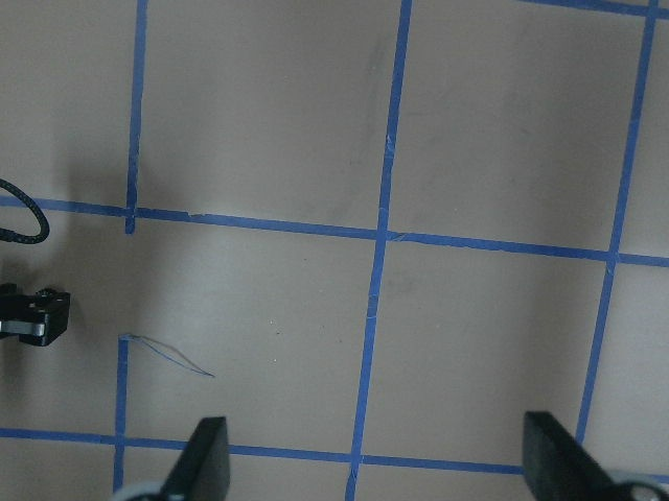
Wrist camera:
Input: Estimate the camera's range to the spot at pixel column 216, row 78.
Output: Roughly 45.6 centimeters.
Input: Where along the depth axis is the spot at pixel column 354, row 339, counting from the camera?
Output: 49.6 centimeters from the camera.
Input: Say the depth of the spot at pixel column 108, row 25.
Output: The spot at pixel column 108, row 25 sits about 44.7 centimeters away.
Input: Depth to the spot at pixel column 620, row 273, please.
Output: That's 49.6 centimeters.
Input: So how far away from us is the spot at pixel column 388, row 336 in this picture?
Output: 49.7 centimeters.
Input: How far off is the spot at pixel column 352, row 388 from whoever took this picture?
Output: I'd estimate 50.3 centimeters.
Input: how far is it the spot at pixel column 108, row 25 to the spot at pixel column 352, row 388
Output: Straight line: 42.2 centimeters.
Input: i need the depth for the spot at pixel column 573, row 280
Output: Estimated at 49.6 centimeters.
